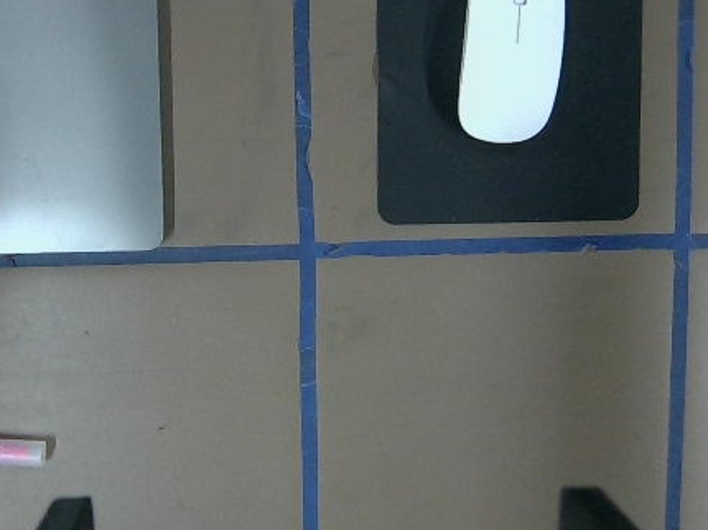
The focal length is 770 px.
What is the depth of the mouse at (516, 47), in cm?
45.6
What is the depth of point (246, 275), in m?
0.477
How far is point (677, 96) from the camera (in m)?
0.477
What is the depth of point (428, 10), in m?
0.465
